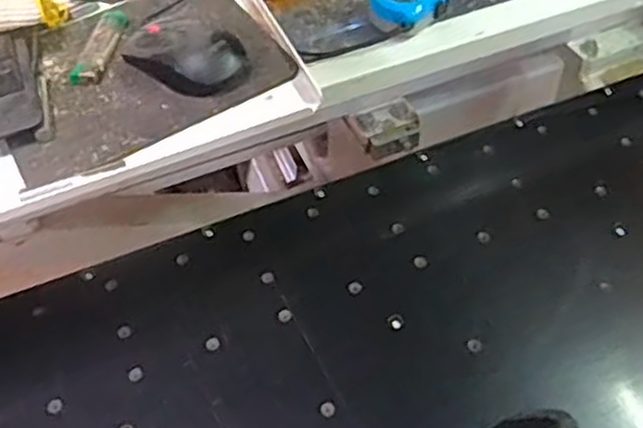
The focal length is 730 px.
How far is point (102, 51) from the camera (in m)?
0.604
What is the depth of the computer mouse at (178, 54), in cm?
57.7
